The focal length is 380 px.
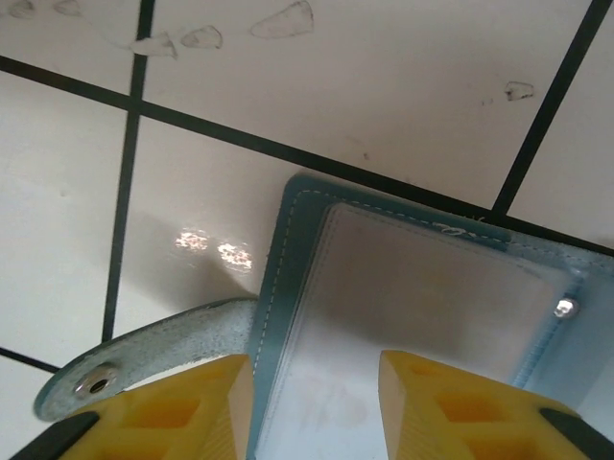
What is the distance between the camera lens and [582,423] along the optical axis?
0.193ft

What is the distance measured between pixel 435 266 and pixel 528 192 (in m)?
0.030

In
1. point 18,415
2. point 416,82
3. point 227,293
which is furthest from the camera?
point 18,415

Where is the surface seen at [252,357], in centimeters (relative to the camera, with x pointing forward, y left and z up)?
(11.5, 1.6, -3.8)

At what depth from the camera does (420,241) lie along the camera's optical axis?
3.72 inches

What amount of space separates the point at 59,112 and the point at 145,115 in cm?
2.6

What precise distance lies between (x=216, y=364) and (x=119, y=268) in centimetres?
5.6

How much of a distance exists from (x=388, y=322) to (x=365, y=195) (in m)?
0.035

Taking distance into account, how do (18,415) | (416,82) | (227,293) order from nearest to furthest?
(416,82)
(227,293)
(18,415)

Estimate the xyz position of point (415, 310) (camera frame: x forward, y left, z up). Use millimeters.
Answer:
(100, -29, -20)

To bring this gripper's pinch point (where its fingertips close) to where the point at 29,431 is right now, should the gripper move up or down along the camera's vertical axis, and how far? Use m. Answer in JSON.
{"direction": "down", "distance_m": 0.044}

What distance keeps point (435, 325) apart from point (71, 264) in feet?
0.369

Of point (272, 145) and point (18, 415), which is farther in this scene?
point (18, 415)

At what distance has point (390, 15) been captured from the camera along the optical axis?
8.6 cm

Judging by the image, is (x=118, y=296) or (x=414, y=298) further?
(x=118, y=296)

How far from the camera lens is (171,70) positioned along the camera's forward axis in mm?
97

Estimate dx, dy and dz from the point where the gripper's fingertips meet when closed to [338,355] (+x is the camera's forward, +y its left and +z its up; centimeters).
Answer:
(1.4, -0.7, 0.0)

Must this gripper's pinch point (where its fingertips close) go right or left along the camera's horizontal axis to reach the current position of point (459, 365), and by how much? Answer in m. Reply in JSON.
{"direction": "right", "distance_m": 0.039}

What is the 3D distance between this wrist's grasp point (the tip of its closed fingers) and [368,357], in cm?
2.0

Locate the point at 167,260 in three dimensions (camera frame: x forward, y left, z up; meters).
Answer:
(0.115, 0.042, -0.008)

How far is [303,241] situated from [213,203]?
0.028m

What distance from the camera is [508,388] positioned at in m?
0.070

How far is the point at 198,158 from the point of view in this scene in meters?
0.104

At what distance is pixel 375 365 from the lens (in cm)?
10.6

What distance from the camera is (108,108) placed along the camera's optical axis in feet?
0.337

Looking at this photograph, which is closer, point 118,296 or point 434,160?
point 434,160

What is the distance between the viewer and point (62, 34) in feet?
0.323
